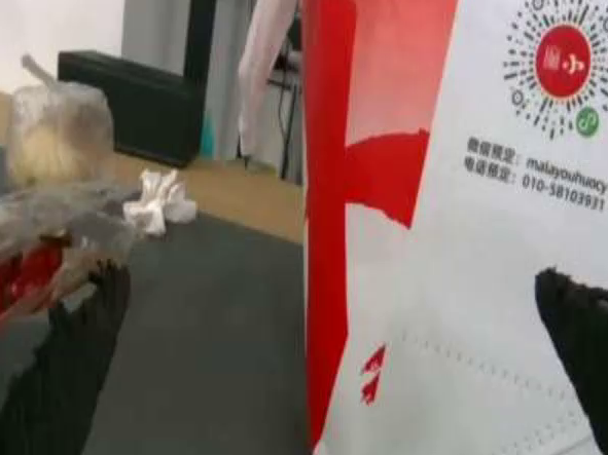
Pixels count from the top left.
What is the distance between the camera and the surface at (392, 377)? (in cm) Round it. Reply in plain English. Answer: The surface at (392, 377) appears at a camera distance of 22 cm.
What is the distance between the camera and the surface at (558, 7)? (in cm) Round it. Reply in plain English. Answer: The surface at (558, 7) appears at a camera distance of 20 cm.
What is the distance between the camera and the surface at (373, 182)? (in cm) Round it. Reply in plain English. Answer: The surface at (373, 182) appears at a camera distance of 22 cm.
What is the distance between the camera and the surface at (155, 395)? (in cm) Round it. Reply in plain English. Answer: The surface at (155, 395) appears at a camera distance of 32 cm.
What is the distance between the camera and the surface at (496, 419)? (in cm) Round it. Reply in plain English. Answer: The surface at (496, 419) appears at a camera distance of 21 cm.
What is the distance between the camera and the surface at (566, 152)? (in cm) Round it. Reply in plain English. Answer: The surface at (566, 152) appears at a camera distance of 20 cm.
